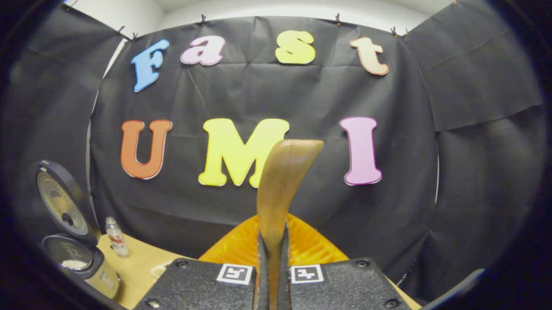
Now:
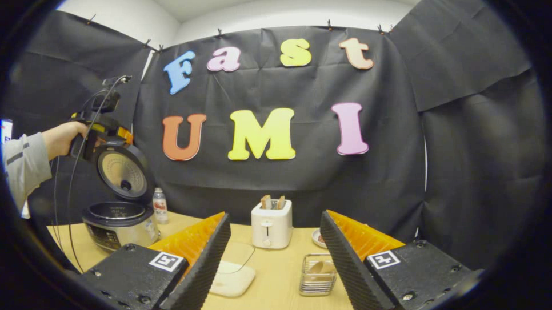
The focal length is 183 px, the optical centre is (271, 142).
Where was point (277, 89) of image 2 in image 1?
[268, 92]
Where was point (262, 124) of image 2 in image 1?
[245, 139]
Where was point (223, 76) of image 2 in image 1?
[198, 72]
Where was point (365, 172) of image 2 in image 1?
[372, 202]
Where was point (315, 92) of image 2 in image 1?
[318, 100]
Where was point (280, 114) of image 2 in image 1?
[271, 127]
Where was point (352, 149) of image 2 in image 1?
[362, 178]
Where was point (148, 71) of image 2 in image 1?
[115, 63]
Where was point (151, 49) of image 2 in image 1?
[123, 37]
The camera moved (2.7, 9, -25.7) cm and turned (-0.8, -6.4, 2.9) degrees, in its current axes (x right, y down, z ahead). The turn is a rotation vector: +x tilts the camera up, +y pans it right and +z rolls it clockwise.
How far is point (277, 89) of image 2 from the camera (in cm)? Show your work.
In image 1: (268, 92)
Lens distortion: too large to triangulate
Depth ~ 102.3 cm
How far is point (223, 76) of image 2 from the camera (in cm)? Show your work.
In image 1: (198, 72)
Lens distortion: too large to triangulate
Depth ~ 107.1 cm
